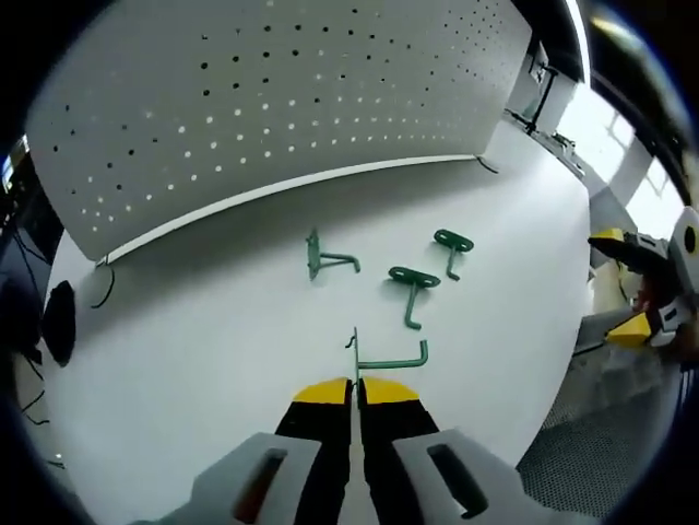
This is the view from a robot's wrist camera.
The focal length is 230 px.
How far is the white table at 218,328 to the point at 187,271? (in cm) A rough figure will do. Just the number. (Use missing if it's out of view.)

7

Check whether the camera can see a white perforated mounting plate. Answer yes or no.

Yes.

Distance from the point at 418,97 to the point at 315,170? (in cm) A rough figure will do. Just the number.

17

